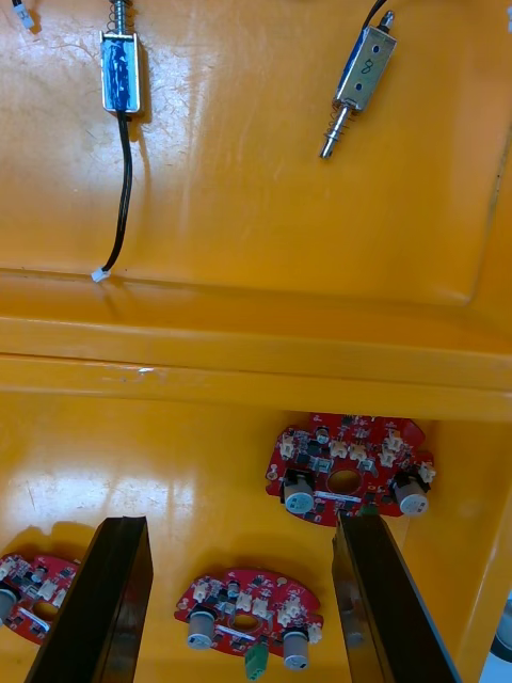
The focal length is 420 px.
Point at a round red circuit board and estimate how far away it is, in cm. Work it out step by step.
Position in the image: (232, 596)
Opposite edges: (175, 612), (315, 612)
Size in the image = 315 - 175 = 140 px
Actual size ~ 9.0 cm
Distance from the camera = focal length * actual size / size in the image = 420 * 9.0 / 140 = 27.0 cm
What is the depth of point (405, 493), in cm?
22.9
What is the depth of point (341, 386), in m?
0.163
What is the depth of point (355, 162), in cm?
20.1
